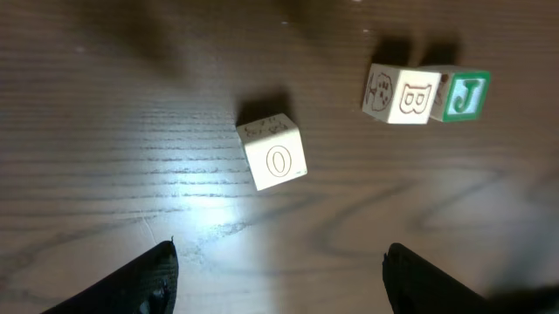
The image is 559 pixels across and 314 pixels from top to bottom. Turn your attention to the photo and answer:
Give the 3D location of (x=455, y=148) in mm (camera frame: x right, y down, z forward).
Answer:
(142, -7, 230)

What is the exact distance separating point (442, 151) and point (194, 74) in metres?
0.196

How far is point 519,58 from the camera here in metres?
0.211

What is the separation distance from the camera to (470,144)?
9.18 inches

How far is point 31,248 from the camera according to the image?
0.164 m

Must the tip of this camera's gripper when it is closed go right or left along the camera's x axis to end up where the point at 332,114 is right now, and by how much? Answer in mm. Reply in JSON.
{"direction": "right", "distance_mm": 34}

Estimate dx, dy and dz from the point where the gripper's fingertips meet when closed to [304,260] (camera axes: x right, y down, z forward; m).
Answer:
(0.019, 0.051, 0.137)

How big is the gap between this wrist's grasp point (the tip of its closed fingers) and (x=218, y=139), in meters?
0.094

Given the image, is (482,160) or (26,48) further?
(482,160)

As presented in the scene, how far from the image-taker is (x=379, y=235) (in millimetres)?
247

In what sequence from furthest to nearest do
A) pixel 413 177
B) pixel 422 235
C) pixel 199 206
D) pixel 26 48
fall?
pixel 422 235 > pixel 413 177 > pixel 199 206 > pixel 26 48

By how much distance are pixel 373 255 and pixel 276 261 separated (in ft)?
0.305

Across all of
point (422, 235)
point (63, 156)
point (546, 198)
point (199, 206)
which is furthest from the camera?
point (546, 198)

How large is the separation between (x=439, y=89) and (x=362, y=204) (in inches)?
3.98

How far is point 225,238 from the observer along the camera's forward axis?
201mm

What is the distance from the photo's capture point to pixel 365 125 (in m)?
0.196

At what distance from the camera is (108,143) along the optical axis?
0.153 metres

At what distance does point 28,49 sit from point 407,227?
11.14 inches

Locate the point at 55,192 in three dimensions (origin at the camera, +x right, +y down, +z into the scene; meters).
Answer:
(-0.125, 0.019, 0.155)

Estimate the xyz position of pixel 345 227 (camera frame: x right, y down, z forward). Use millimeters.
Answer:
(52, 57, 231)

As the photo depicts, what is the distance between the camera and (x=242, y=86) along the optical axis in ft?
0.530

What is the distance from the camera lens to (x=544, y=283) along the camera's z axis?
0.383 meters

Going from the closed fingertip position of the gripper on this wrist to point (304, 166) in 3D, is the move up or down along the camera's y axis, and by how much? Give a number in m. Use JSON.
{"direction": "up", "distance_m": 0.029}

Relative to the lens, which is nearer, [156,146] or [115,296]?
[115,296]

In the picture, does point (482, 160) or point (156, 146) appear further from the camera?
point (482, 160)

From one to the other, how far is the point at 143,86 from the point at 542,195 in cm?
38.5

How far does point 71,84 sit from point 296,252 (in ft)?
0.602
